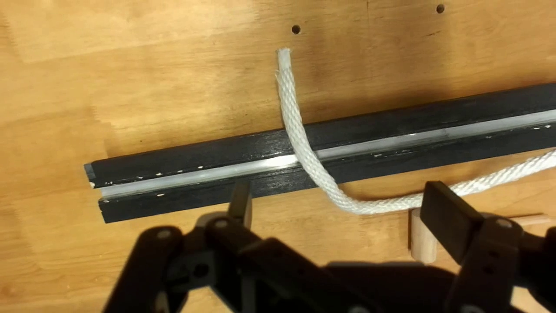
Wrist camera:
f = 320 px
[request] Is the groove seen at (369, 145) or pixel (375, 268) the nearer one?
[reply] Pixel (375, 268).
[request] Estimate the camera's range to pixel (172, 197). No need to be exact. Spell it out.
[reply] Thirty-four centimetres.
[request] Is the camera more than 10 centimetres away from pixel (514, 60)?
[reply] Yes.
